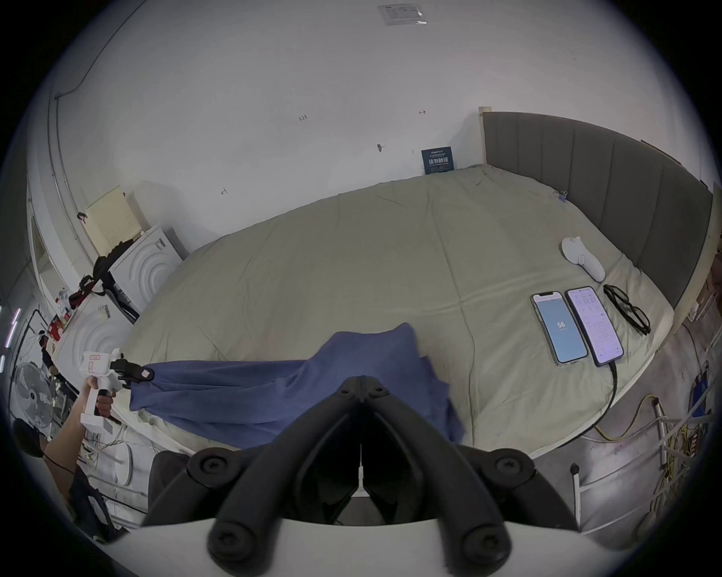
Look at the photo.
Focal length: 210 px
How far away does the shirt at (241, 395) sit from the point where this was shot? Roughly is fine.
Answer: 11 inches
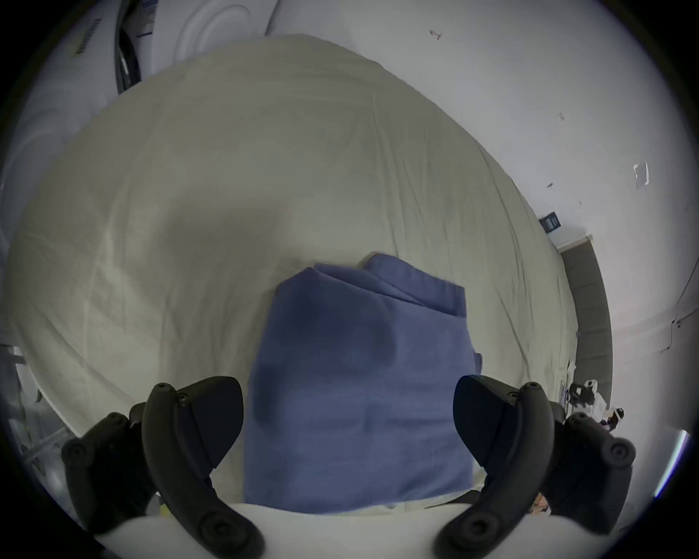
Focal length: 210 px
How far away does the point at (325, 452) sit from the point where this was shot? Roughly is fine.
Answer: 5 inches
